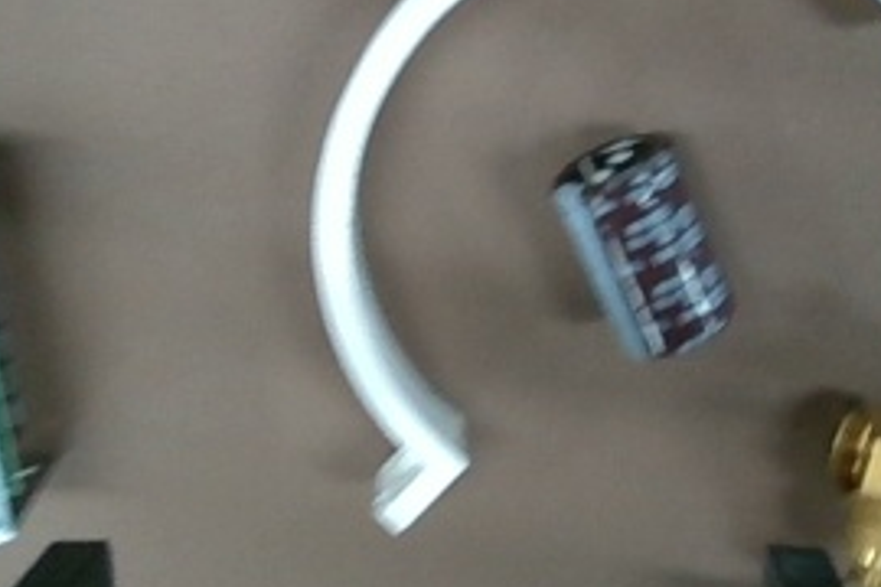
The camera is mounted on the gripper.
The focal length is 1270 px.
Is the 4 cm finger gap too small to fit the dark cylindrical electrolytic capacitor? Reply YES or NO.
NO

State which way the dark cylindrical electrolytic capacitor must move sideways for it to be horizontally centred in the photo.
left

